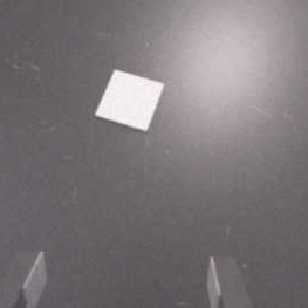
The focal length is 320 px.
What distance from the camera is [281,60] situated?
0.41m

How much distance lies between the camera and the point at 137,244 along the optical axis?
347 mm

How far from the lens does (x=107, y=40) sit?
0.43 meters

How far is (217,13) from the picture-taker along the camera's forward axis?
1.443 ft

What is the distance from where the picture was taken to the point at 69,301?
33.1 centimetres

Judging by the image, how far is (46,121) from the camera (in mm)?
393

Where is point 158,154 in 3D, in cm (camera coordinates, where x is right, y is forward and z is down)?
(0.6, 37.8, 0.0)

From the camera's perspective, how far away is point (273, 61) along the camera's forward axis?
41.4 centimetres

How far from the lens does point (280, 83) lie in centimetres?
40.4

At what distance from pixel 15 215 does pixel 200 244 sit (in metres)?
0.21

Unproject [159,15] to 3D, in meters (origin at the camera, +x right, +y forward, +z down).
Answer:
(0.008, 0.440, -0.194)

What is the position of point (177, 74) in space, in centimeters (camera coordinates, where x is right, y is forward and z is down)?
(3.1, 41.1, -10.4)

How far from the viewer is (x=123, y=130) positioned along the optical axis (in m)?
0.39
